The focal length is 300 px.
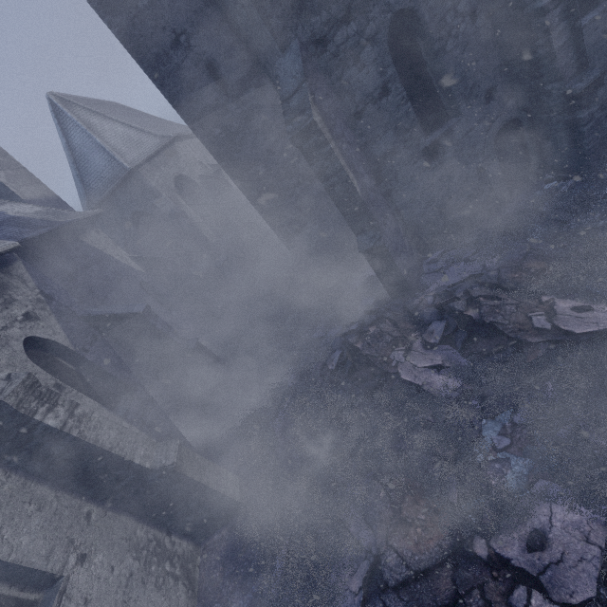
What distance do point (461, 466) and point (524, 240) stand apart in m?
5.19

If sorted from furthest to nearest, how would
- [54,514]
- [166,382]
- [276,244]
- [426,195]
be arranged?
[276,244] > [166,382] > [426,195] > [54,514]

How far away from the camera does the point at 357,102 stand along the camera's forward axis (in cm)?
671

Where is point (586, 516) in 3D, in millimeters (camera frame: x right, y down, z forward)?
(3132, 2355, 3357)

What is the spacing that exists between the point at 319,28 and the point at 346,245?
18.9 ft

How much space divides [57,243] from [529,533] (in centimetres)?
1377

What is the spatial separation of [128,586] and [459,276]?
8869 mm

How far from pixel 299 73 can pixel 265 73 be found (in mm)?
2865

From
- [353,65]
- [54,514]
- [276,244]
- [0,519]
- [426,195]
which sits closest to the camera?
[0,519]

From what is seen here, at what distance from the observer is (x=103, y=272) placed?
37.6 ft

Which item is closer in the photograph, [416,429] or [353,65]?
[416,429]

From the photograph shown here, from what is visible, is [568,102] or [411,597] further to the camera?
[568,102]

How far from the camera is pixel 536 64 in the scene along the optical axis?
6.47 metres

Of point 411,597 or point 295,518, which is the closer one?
point 411,597

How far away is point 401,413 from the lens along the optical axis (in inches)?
221

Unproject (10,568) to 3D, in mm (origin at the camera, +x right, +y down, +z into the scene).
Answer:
(-4109, 3722, 4262)

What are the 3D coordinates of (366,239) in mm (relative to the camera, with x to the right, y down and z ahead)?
(1456, -1478, 7008)

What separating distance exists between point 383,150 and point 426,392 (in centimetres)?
556

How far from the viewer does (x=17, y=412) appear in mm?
4555

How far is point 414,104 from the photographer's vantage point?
730 cm

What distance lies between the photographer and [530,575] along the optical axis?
10.7 ft

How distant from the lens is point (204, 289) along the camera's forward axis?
15844 millimetres

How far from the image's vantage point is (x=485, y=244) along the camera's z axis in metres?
7.85
